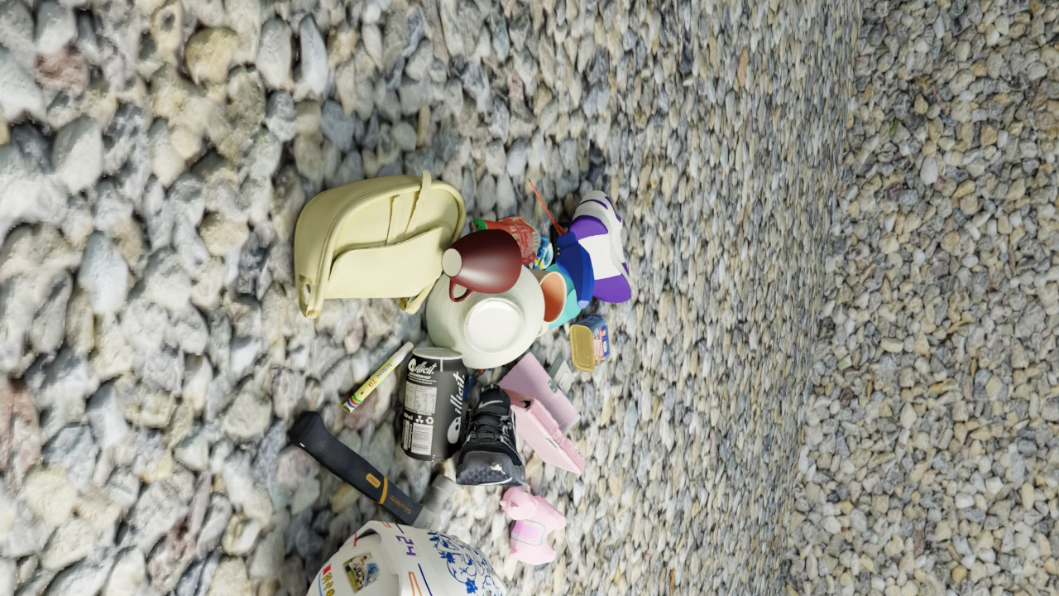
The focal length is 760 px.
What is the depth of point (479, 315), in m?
1.050
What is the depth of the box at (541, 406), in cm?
129.8
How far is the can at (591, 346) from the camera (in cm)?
141.9
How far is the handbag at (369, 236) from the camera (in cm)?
94.4
